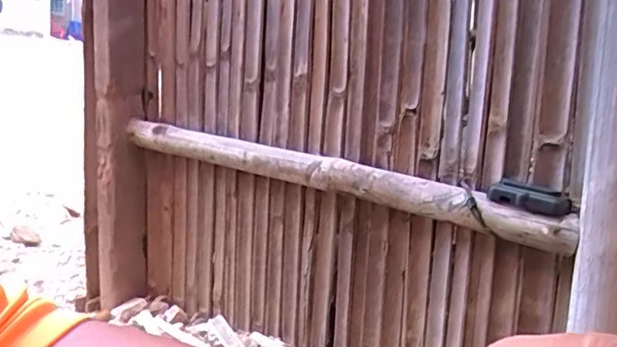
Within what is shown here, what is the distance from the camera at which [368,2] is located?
3.477 ft

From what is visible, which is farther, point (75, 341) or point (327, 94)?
point (327, 94)

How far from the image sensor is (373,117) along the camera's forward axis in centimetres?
101.3

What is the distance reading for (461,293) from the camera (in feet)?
3.384

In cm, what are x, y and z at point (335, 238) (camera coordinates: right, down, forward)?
(5.0, 12.0, 107.3)

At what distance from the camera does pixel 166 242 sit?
131.5 cm

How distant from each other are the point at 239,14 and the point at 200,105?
206mm

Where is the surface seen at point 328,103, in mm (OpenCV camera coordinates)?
(37, -127, 1063)

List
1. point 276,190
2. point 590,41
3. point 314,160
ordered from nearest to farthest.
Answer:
point 590,41
point 314,160
point 276,190

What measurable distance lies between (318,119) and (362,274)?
295 mm

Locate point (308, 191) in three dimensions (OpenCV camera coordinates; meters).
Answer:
(0.001, 0.032, 1.054)

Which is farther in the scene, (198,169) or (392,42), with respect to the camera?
(198,169)

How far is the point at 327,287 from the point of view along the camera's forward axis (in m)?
1.131

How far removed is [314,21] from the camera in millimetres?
1083

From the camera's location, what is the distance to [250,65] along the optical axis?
1.142m

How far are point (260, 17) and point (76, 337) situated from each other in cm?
95.4

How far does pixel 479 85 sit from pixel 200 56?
57.4cm

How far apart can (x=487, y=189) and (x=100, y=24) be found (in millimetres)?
851

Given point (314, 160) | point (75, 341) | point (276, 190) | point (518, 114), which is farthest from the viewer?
point (276, 190)

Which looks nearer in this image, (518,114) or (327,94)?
(518,114)

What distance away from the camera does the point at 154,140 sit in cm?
121.4

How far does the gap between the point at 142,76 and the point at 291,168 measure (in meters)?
0.474

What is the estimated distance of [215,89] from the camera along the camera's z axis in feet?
3.959
